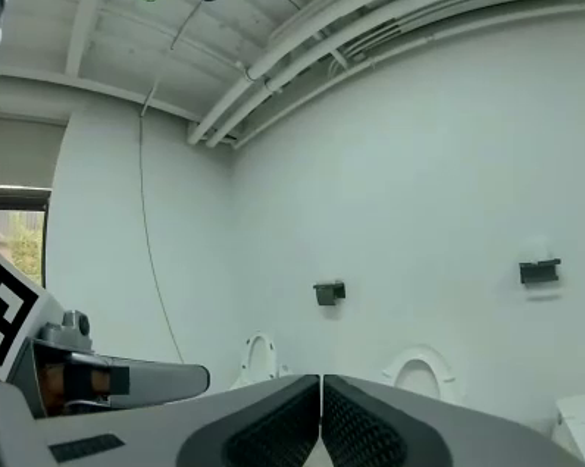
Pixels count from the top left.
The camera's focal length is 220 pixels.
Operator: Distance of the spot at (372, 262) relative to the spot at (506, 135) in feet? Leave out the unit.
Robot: 3.2
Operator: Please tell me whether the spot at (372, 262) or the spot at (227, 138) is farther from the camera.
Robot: spot at (227, 138)
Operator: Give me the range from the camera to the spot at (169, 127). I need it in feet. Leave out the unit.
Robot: 6.5
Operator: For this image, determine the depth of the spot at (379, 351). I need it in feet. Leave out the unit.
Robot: 3.7
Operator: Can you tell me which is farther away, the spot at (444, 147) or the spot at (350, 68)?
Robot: spot at (350, 68)
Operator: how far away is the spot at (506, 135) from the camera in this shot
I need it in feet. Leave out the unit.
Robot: 2.6
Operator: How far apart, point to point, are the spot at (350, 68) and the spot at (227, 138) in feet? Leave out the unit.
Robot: 4.4
